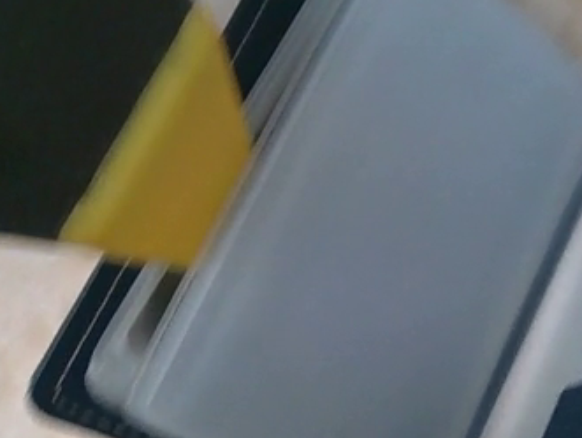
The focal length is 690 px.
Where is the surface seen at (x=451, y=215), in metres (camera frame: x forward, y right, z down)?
(0.121, 0.028, 0.000)

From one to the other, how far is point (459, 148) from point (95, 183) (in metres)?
0.07

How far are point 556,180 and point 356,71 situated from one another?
0.158 ft

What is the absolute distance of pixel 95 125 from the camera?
0.277ft

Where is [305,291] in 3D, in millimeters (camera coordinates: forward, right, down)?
(107, 2, 11)

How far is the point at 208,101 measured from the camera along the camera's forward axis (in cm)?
9.4

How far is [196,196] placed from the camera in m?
0.10

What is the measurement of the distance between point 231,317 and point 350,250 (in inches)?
0.89

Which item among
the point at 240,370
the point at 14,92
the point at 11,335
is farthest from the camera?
the point at 11,335

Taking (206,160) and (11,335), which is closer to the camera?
(206,160)

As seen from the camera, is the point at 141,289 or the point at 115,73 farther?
the point at 141,289

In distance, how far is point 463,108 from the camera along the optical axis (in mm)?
122

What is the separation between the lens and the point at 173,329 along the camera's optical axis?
0.10 m

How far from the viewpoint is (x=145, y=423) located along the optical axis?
97mm

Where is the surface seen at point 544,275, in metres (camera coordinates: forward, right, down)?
(0.131, 0.049, 0.011)

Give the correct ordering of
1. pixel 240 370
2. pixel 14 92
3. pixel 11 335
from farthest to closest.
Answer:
pixel 11 335, pixel 240 370, pixel 14 92

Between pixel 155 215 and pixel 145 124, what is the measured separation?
0.01 m

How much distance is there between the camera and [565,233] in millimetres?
133

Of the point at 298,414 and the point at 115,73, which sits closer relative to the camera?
the point at 115,73

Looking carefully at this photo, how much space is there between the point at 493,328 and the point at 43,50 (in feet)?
0.29

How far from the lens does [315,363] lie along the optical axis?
0.11m

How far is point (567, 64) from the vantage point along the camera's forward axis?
0.446ft
